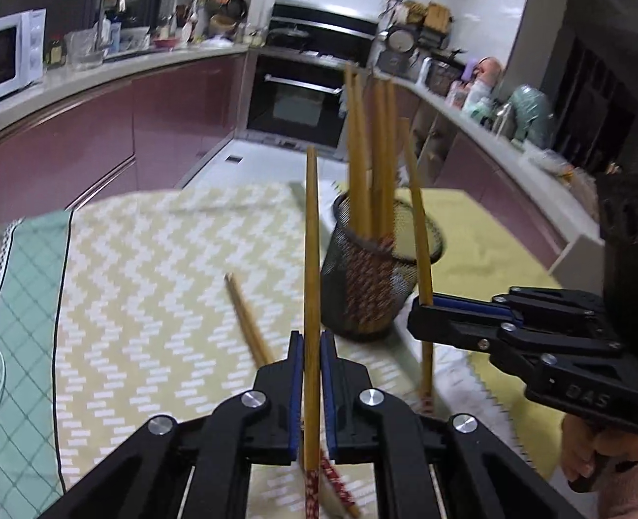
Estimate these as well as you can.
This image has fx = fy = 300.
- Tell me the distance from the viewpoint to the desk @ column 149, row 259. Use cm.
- 25.5 cm
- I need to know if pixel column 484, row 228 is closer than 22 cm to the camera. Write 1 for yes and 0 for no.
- 0
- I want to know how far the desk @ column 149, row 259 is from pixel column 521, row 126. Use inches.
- 64.6 in
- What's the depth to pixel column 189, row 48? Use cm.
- 124.3 cm
